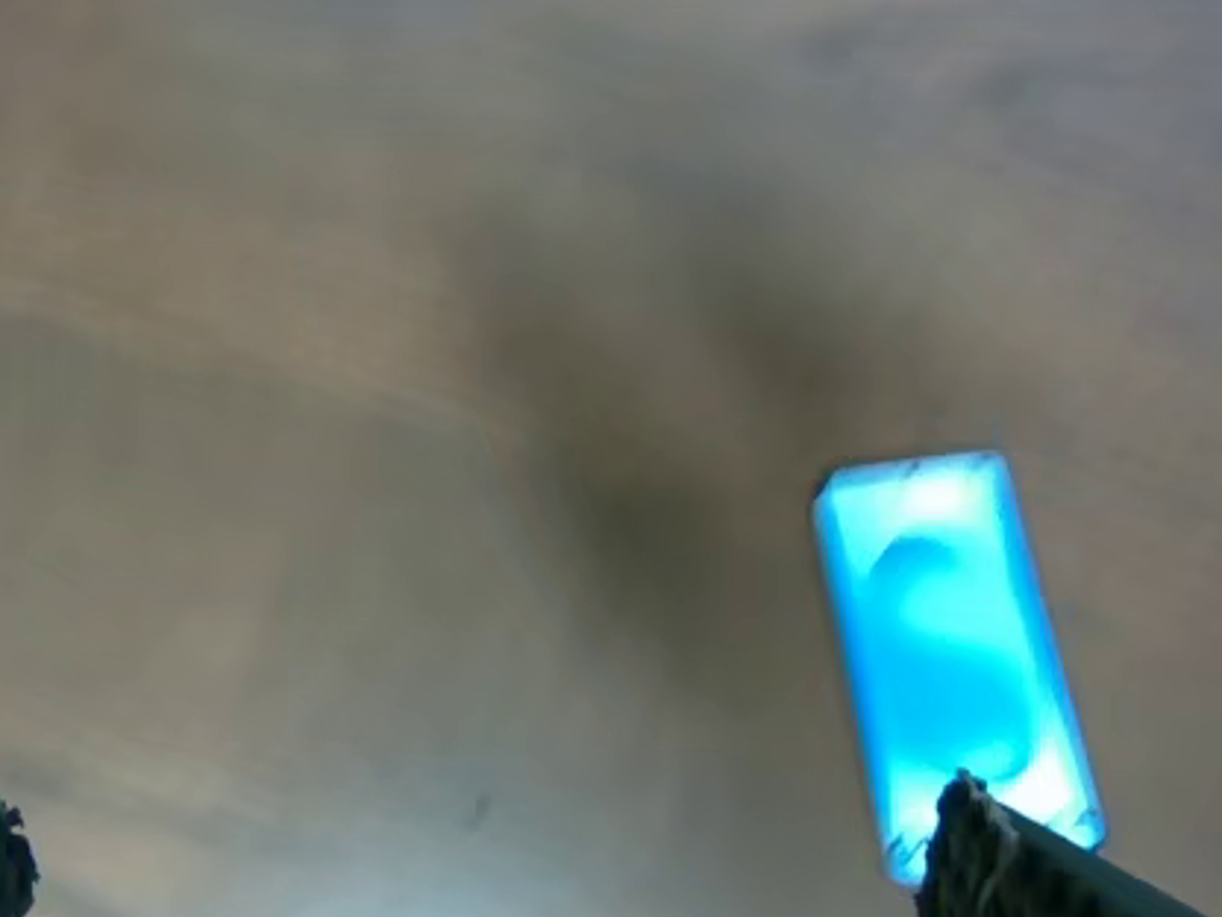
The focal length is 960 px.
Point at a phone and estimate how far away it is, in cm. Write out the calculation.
Position in the image: (941, 618)
Edges: (850, 682), (1054, 641)
Apparent size = sqrt((1054 - 850)**2 + (682 - 641)**2) = 208 px
True size ~ 8.2 cm
Distance from the camera = focal length * true size / apparent size = 960 * 8.2 / 208 = 37.8 cm
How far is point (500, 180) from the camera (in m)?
0.460
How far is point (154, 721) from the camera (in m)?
0.394
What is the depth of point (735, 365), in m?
0.419
